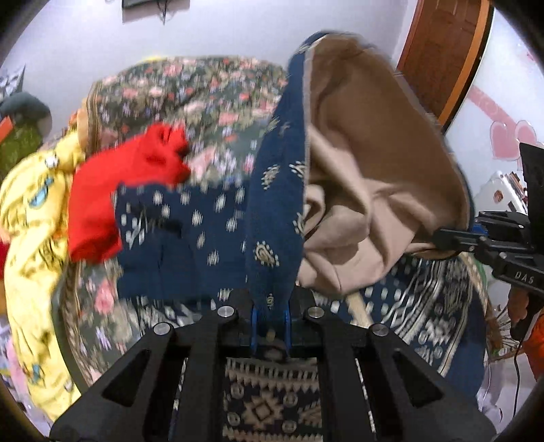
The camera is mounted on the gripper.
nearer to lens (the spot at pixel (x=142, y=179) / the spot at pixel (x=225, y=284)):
spot at pixel (x=225, y=284)
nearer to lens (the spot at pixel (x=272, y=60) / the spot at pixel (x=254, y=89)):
spot at pixel (x=254, y=89)
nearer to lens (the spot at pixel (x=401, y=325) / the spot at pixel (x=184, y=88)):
spot at pixel (x=401, y=325)
